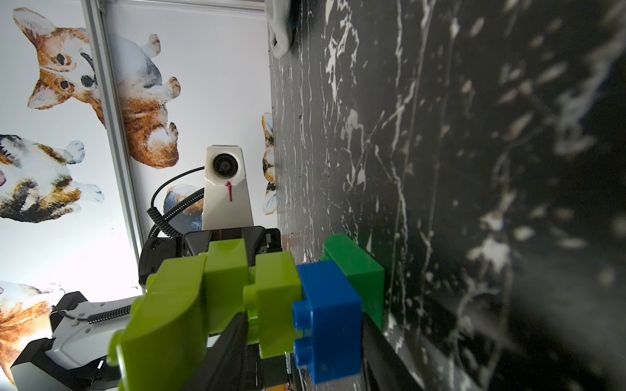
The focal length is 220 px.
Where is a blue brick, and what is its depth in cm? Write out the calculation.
Location: (327, 315)
Edges: (294, 323), (361, 320)
Span in the image = √((361 - 294)² + (323 - 320)²) = 67 px
Real span ≈ 2.4 cm
Distance from the camera = focal length × real span / span in the image = 220 × 2.4 / 67 = 7.9 cm
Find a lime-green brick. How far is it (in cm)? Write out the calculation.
Location: (270, 296)
Edges: (246, 308), (293, 302)
Span in the image = √((293 - 246)² + (308 - 302)²) = 47 px
Real span ≈ 1.8 cm
Distance from the camera = focal length × real span / span in the image = 220 × 1.8 / 47 = 8.4 cm
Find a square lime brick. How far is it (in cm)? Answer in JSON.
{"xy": [225, 281], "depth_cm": 9.5}
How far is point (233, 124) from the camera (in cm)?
65.0
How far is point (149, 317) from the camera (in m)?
0.072
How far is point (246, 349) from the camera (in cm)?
7.5
